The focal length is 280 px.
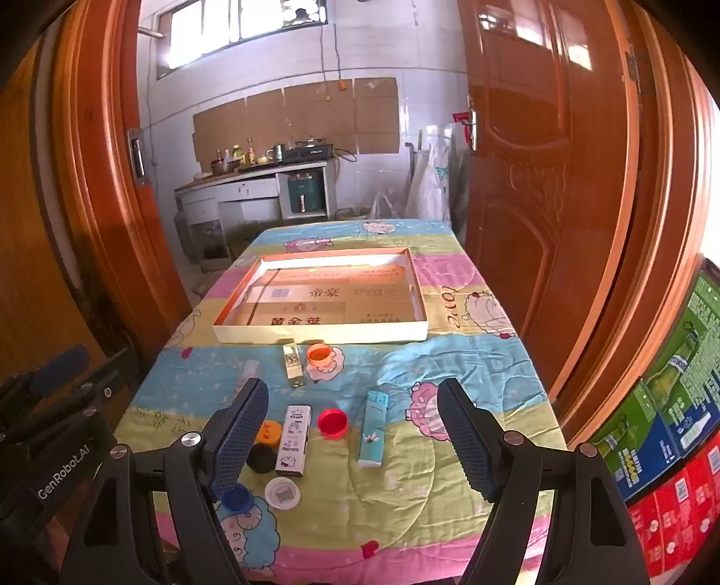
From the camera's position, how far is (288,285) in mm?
477

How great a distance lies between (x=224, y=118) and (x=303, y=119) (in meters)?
0.724

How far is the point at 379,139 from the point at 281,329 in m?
2.076

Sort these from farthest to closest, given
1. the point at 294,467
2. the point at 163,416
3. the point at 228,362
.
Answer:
the point at 228,362
the point at 163,416
the point at 294,467

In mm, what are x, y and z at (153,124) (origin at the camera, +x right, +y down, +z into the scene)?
(-1999, -1814, 1735)

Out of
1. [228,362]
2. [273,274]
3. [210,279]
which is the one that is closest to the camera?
[228,362]

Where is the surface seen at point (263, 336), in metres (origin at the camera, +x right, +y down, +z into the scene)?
(-0.124, 0.039, 0.364)

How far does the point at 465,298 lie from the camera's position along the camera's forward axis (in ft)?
1.409

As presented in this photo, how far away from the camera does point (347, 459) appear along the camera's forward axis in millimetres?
232

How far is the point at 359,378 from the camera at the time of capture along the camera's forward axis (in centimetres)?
31.3

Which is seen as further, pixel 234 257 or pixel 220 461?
pixel 234 257

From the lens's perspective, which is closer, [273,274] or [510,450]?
[510,450]

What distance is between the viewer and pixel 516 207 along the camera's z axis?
0.707 m

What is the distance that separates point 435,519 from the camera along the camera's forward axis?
17.5 cm

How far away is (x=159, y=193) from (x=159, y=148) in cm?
47.8

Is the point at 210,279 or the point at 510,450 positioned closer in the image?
the point at 510,450

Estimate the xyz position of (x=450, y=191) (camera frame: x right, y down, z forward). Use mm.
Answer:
(620, -759, 1621)

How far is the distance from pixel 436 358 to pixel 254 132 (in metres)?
2.369

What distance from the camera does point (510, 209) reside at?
0.746 meters

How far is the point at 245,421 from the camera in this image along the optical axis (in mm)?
86

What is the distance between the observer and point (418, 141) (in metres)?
1.886

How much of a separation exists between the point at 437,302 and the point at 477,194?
81.7cm

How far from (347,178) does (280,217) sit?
61.6 centimetres
